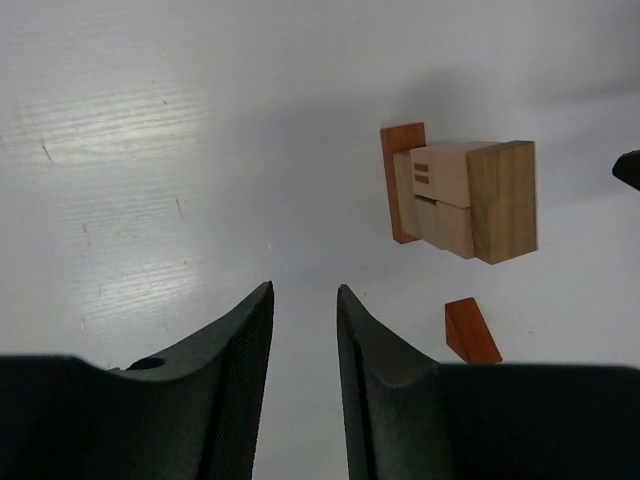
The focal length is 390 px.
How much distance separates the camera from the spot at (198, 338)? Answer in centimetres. roughly 9.1 cm
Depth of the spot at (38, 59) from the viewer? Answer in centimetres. roughly 23.3 cm
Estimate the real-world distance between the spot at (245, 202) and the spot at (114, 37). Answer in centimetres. roughly 13.0 cm
